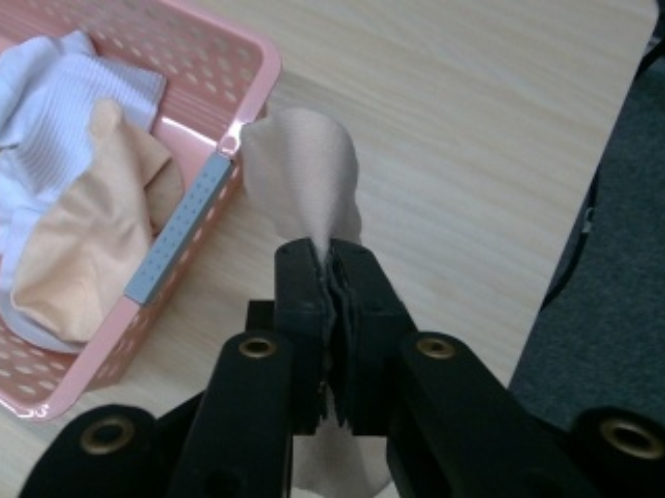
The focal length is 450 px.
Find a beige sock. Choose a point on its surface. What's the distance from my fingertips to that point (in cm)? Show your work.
Where the fingertips would meet: at (315, 275), depth ≈ 11.2 cm
Beige sock: at (88, 243), depth ≈ 26.1 cm
Ahead = object depth - fingertip depth = 26.1 - 11.2 = 14.9 cm
Right of the fingertips ≈ -11.9 cm
Down from the fingertips ≈ -0.9 cm
Total distance = sqrt(ahead^2 + right^2 + down^2) = sqrt(14.9^2 + (-11.9)^2 + (-0.9)^2) = 19.1 cm
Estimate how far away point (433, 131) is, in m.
0.303
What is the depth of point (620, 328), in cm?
88.5
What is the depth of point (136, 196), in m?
0.250
